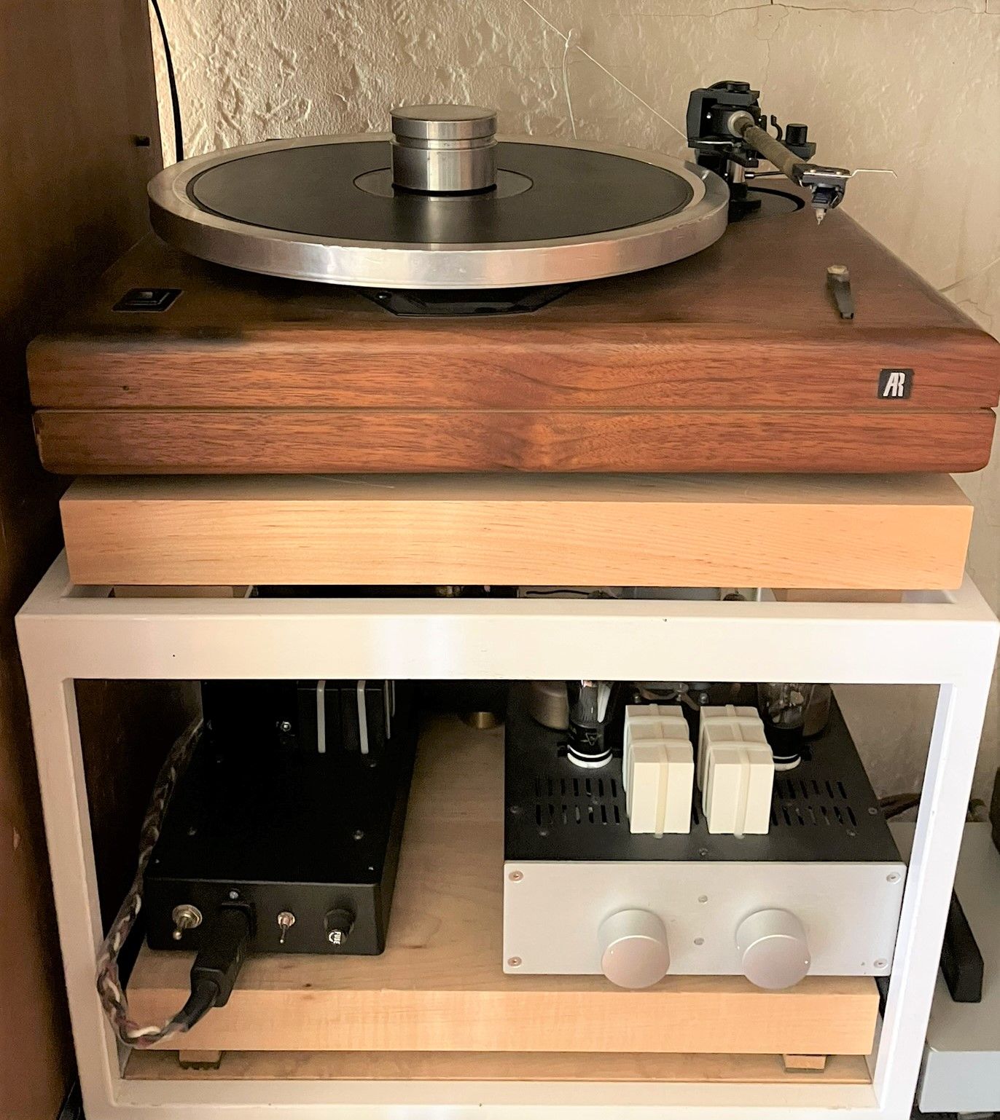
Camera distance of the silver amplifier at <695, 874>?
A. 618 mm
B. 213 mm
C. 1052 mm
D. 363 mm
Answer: C
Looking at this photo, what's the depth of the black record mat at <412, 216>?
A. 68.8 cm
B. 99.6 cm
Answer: B
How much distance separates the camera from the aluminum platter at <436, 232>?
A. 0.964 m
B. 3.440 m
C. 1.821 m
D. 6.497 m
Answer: A
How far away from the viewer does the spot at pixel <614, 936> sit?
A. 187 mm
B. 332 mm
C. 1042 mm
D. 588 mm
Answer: C
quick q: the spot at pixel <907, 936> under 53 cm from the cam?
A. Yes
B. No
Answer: B
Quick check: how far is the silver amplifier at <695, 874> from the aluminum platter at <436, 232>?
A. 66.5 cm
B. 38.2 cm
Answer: B
